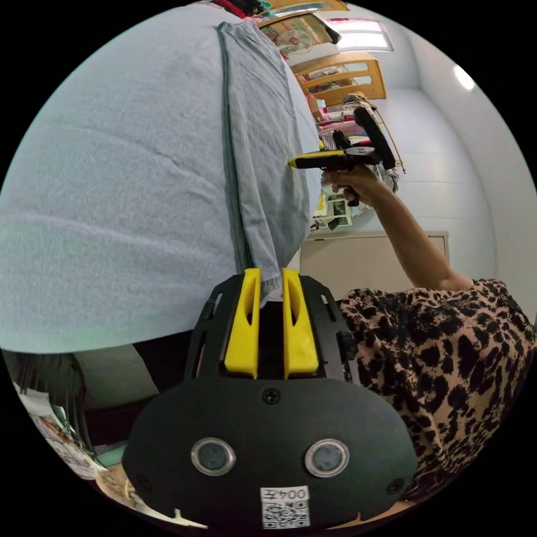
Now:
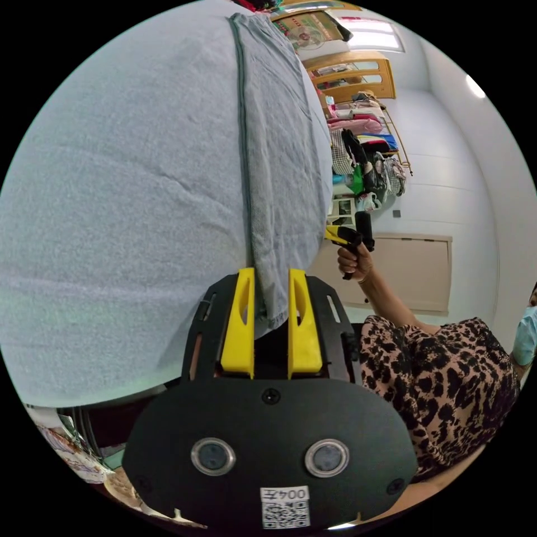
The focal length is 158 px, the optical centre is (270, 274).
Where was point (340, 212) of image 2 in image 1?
[335, 213]
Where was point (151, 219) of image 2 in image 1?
[147, 183]
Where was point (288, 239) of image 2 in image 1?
[271, 218]
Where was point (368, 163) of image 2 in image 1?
hidden
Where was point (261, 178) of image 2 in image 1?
[241, 160]
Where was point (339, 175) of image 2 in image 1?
hidden
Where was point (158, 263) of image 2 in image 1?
[149, 217]
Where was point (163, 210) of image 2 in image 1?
[157, 178]
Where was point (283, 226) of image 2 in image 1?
[265, 206]
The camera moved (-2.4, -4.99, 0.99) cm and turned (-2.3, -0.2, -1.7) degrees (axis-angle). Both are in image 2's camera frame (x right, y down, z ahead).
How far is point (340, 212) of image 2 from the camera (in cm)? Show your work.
Match in image 1: (335, 213)
Lens distortion: too large to triangulate
Depth by eye ≈ 176.1 cm
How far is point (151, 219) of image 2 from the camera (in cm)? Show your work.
Match in image 1: (147, 183)
Lens distortion: too large to triangulate
Depth by eye ≈ 8.8 cm
